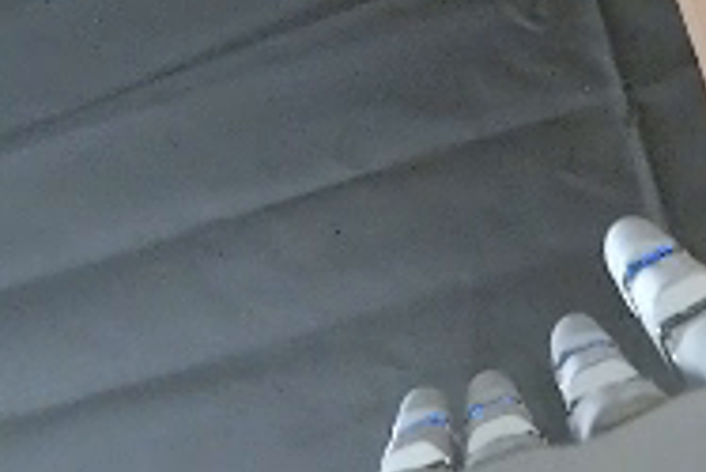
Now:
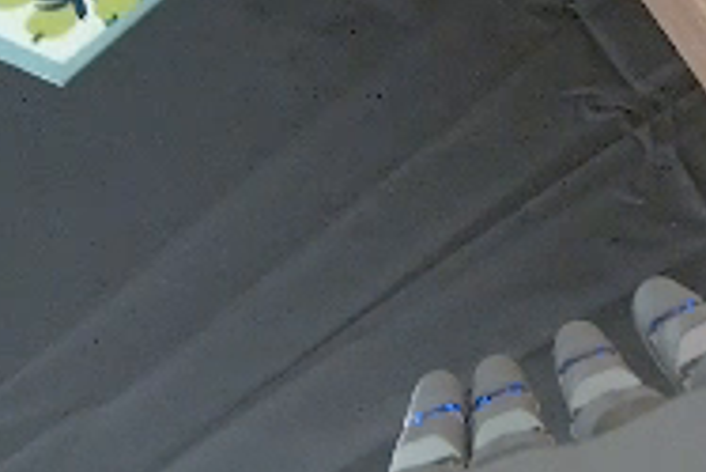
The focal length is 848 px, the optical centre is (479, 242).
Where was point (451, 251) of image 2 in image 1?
[292, 25]
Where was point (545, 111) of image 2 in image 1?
out of view
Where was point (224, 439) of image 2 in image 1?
out of view
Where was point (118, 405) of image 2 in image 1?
out of view
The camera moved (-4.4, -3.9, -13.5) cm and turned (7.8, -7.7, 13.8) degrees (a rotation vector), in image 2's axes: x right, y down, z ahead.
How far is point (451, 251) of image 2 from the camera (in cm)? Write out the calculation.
Same point in image 1: (292, 25)
Lens distortion: small, but non-square pixels can throw off triangulation
Depth ~ 74.9 cm
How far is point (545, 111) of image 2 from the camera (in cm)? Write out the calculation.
Same point in image 1: out of view, so can't triangulate
Depth ~ 74.3 cm
